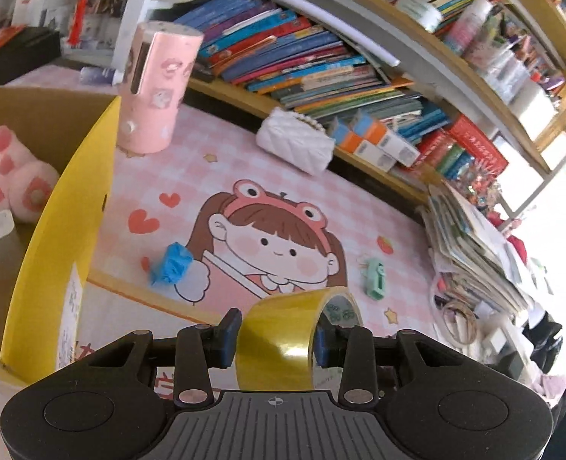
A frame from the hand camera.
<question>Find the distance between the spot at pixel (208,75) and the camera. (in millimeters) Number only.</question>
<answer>469</answer>
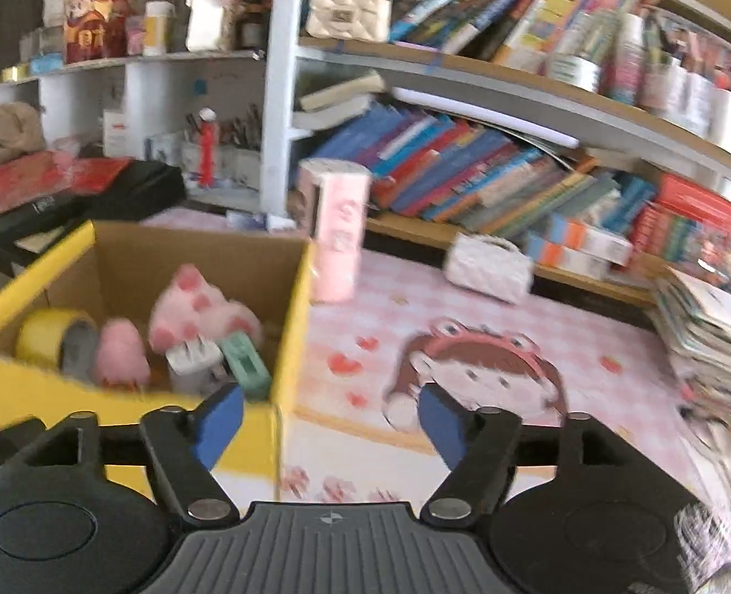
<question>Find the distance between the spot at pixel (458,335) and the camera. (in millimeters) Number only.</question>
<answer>490</answer>
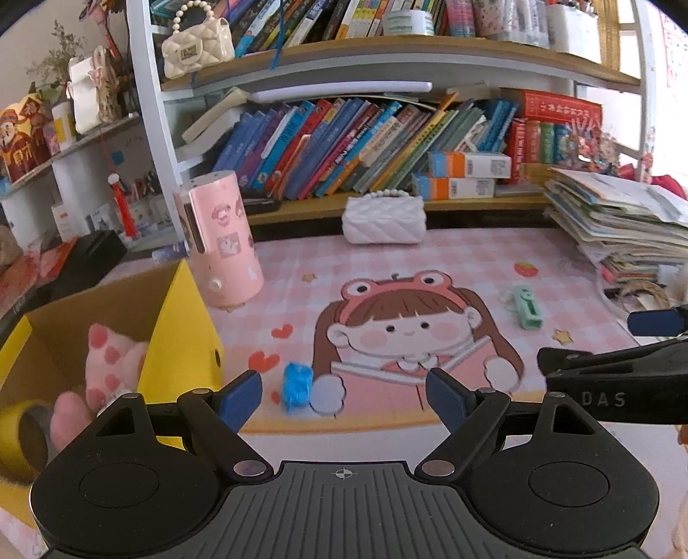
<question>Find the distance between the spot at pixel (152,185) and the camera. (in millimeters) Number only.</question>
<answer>678</answer>
